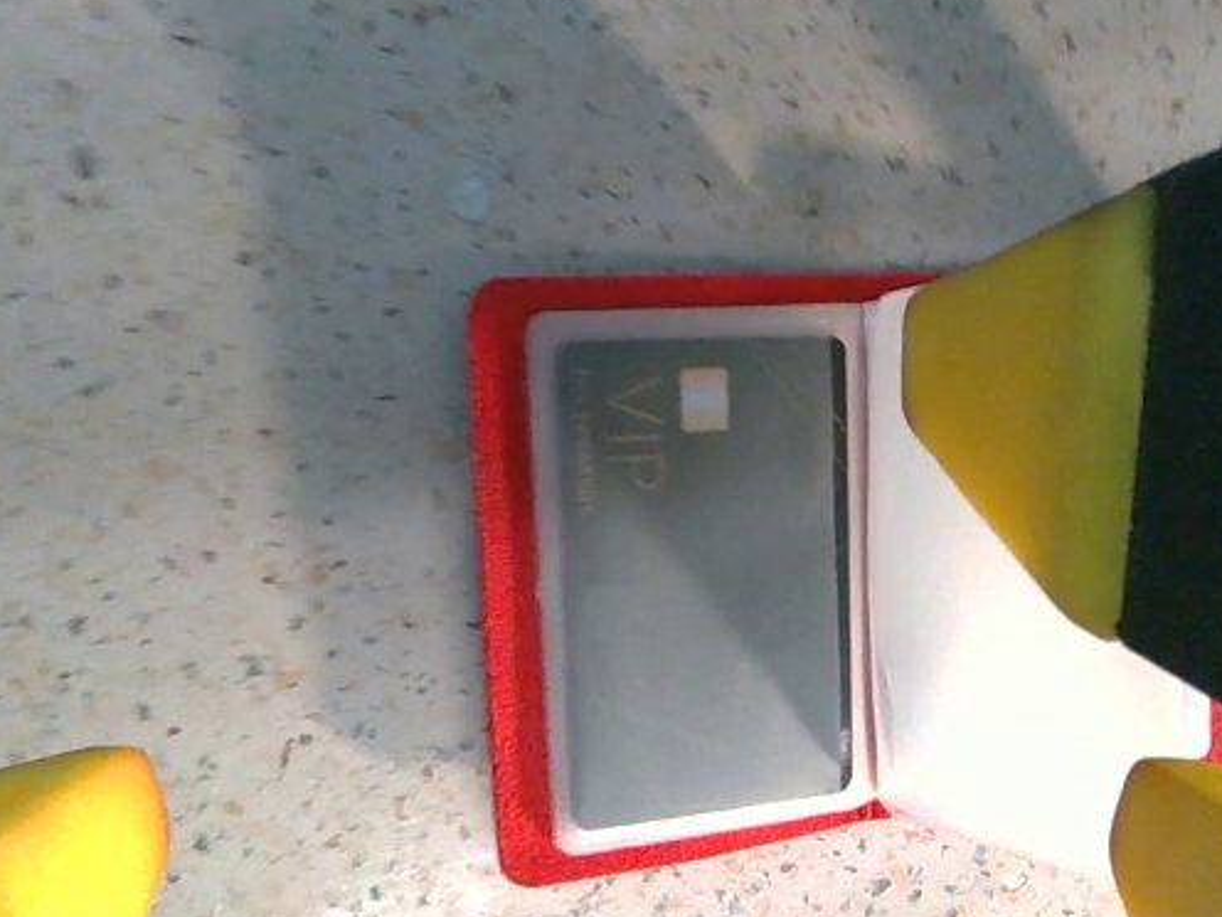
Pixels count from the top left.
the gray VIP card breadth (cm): 5.3
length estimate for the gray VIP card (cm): 8.4
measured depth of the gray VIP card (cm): 17.1
